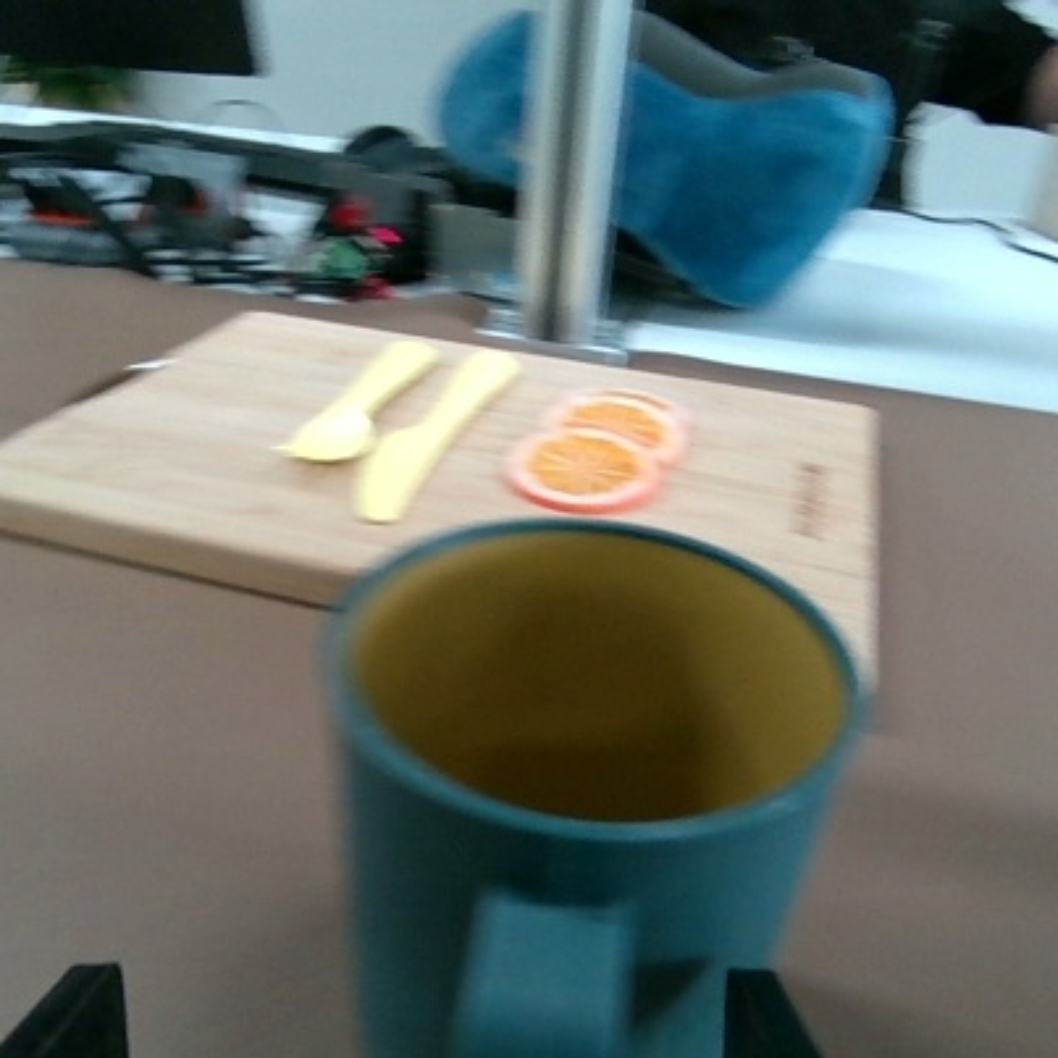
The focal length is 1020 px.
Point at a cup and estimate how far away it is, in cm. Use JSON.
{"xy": [594, 715], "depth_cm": 20.0}
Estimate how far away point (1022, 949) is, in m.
0.233
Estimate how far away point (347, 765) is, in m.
0.153
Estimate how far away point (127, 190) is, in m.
0.734
